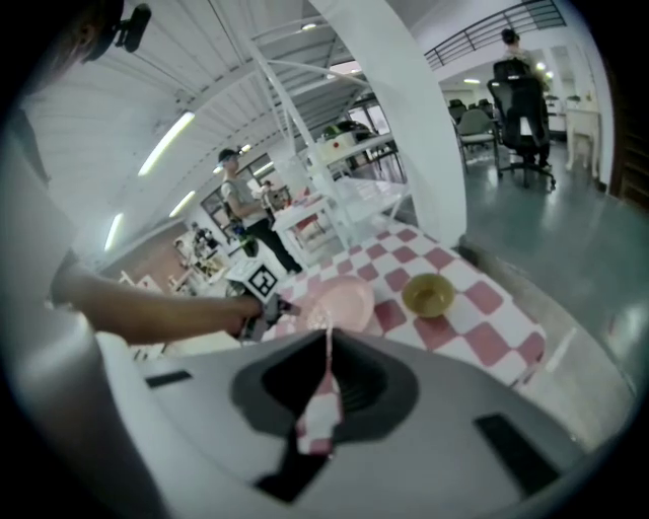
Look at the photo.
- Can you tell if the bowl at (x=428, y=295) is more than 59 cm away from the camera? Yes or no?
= No
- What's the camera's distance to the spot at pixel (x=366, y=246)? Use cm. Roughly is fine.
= 62
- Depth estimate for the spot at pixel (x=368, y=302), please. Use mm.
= 379
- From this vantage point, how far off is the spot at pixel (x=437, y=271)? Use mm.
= 369
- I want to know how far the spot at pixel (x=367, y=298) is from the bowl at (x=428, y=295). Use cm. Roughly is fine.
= 16
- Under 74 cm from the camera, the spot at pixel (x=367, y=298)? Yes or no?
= Yes
